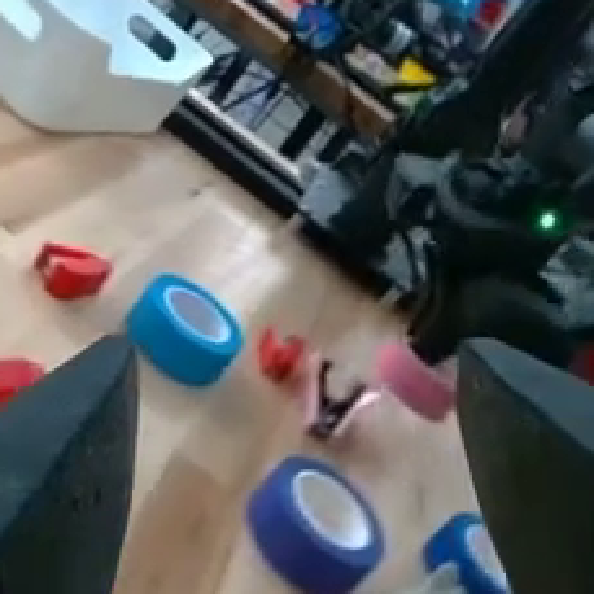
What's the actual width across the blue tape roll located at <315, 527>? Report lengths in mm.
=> around 60 mm
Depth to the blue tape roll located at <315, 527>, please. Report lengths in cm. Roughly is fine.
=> around 37 cm
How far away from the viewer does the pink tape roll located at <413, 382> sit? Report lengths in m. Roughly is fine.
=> around 0.54 m
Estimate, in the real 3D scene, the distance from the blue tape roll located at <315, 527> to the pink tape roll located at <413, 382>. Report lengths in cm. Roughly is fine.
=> around 18 cm
